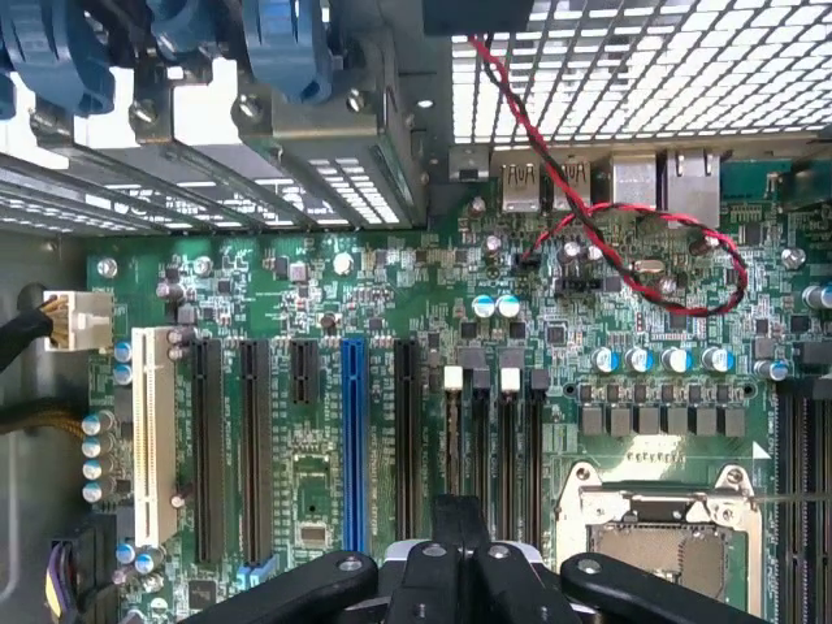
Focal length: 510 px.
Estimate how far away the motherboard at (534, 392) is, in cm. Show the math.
True size ≈ 27.5 cm
Opposite edges: (89, 394), (777, 391)
Apparent size = √((777 − 89)² + (394 − 391)²) = 688 px
Depth = focal length × true size ÷ apparent size = 510 × 27.5 ÷ 688 = 20.4 cm
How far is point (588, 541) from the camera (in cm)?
19.7
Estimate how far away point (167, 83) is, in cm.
9.6
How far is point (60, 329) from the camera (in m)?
0.19
